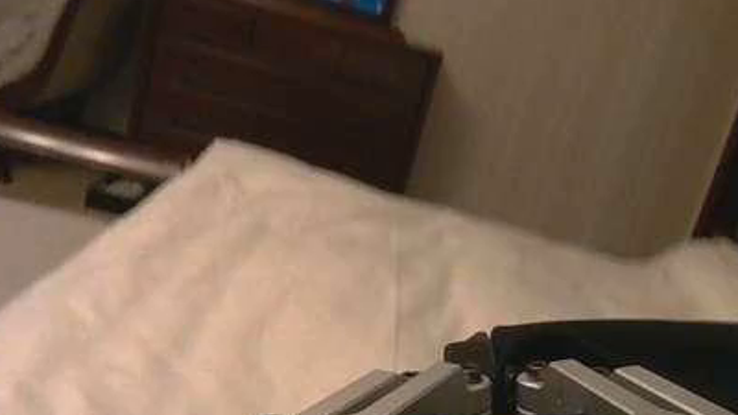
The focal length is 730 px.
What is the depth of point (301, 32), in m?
2.792
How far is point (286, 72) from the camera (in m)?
2.827
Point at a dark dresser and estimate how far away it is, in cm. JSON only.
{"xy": [270, 71], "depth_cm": 281.8}
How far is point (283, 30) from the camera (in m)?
2.784
